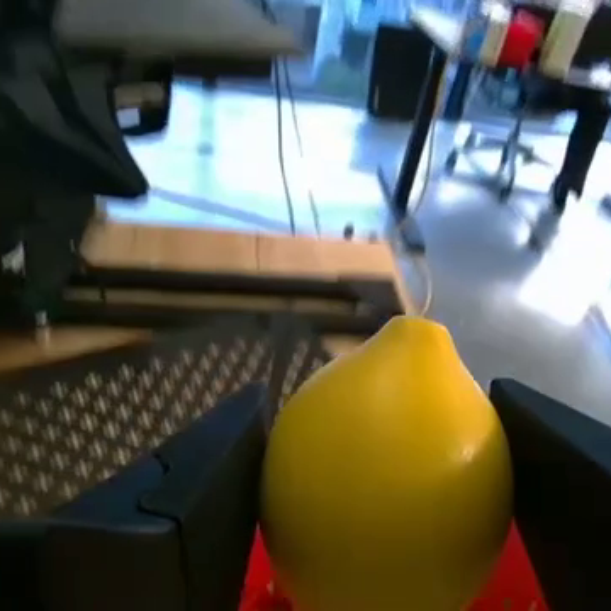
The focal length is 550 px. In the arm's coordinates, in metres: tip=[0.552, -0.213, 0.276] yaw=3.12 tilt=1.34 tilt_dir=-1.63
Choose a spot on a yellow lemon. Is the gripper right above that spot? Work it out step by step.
Yellow lemon: at (387, 459)
Where the gripper would land: (388, 399)
Gap right in the image ≈ -0.005 m
Gap up in the image ≈ -0.026 m
Image right, in the arm's axes = (cos(yaw), sin(yaw)) = (cos(3.12), sin(3.12)) = (-1.000, 0.022)
Image up, in the arm's axes = (-sin(yaw), cos(yaw)) = (-0.022, -1.000)
Move = gap right * image right + gap up * image up = -0.005 * (-1.000, 0.022) + (-0.026) * (-0.022, -1.000) = (0.006, 0.026) m
Goal = tip + move = (0.552, -0.213) + (0.006, 0.026) = (0.558, -0.187) m
Length of the move = sqrt(0.006^2 + 0.026^2) = 0.027 m
Lined up (within 0.02 m)? 0.027 >= 0.02, so no
